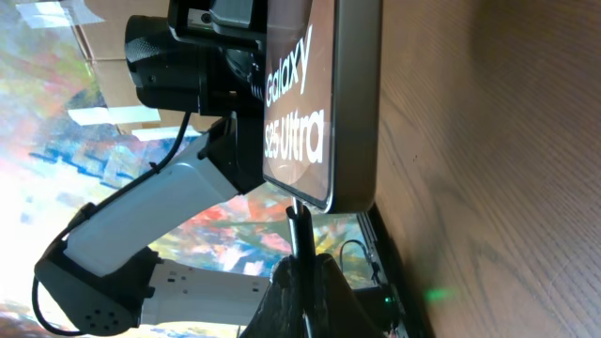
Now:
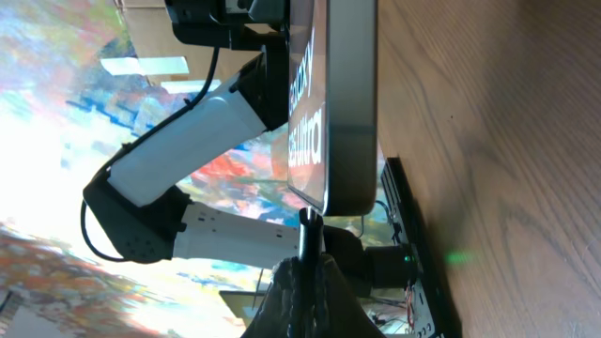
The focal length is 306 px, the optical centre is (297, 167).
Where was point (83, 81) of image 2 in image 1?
[48, 132]
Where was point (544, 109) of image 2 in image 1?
[495, 150]
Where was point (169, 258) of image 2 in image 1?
[136, 326]
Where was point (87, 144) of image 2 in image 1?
[52, 196]
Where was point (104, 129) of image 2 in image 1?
[71, 179]
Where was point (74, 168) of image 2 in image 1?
[37, 222]
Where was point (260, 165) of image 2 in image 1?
[237, 208]
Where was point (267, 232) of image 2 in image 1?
[242, 286]
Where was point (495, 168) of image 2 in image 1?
[460, 206]
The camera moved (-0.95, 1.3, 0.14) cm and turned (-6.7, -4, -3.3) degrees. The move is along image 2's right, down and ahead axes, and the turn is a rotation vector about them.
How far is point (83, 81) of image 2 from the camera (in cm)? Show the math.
In image 1: (48, 132)
Lens distortion: small
Corrected for the turn = (48, 132) rotated by (6.7, 4, 3.3) degrees = (80, 85)
Parallax in y = 85 − 81 = 4 px, too small to triangulate
Estimated depth ≈ 89.7 cm
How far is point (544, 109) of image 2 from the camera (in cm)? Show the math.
In image 1: (495, 150)
Lens distortion: small
Corrected for the turn = (495, 150) rotated by (6.7, 4, 3.3) degrees = (531, 125)
Parallax in y = 125 − 109 = 16 px
Pixels from centre = 125 − 167 = -42 px
Depth = (focal length × move down − pixels from centre × move ahead) / parallax = (306 × 1.3 − (-42) × 0.14) / 16 = (397.8 − (-5.88)) / 16 = 403.68 / 16 = 25.2 cm
